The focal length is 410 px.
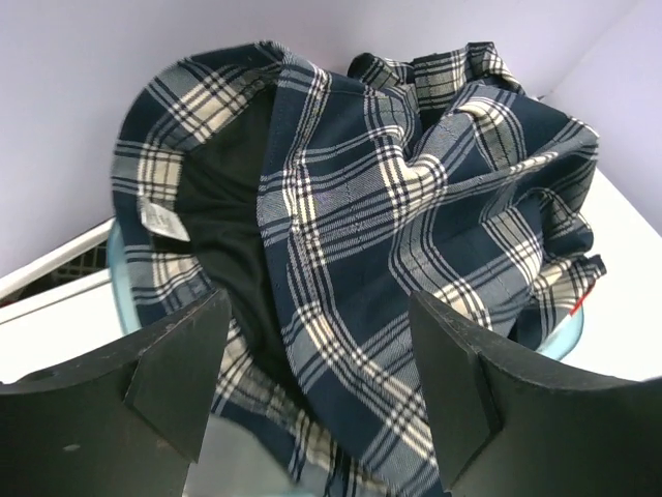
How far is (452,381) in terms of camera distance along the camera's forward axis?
0.10 meters

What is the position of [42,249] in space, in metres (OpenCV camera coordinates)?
(-0.218, -0.004, 0.300)

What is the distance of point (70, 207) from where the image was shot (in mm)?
287

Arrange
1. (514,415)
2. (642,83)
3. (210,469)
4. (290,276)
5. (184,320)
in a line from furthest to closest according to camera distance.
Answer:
(642,83) > (290,276) > (210,469) > (184,320) > (514,415)

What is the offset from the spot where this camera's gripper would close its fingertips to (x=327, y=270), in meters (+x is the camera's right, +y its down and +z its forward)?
(0.002, -0.007, 0.090)

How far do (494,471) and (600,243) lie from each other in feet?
1.91

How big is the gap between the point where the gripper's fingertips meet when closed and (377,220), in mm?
102

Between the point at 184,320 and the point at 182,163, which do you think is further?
the point at 182,163

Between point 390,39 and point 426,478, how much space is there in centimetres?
34.5

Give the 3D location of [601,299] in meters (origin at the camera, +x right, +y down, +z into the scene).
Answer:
(0.332, 0.056, 0.497)

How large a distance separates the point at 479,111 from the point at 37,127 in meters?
0.26

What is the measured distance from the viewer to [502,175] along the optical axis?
0.25 metres

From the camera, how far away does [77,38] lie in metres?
0.20

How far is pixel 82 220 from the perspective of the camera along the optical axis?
30.4 centimetres

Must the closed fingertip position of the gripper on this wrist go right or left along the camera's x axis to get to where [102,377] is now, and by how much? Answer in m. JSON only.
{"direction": "left", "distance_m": 0.036}

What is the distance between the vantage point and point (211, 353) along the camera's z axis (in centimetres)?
13.2

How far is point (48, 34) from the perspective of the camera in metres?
0.19

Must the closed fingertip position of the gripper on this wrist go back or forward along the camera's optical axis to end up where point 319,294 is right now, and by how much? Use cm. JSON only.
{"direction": "forward", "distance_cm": 9.1}

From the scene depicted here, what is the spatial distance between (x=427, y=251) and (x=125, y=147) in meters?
0.20

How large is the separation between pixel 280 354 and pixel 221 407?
0.138 feet

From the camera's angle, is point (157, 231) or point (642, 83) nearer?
point (157, 231)

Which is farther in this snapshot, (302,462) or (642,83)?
(642,83)

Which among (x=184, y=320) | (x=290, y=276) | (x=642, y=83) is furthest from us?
(x=642, y=83)

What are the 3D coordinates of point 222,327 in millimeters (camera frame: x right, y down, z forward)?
(-40, 26, 145)

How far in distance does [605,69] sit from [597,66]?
0.045 feet

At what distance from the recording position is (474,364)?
85 millimetres

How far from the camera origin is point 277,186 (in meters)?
0.23
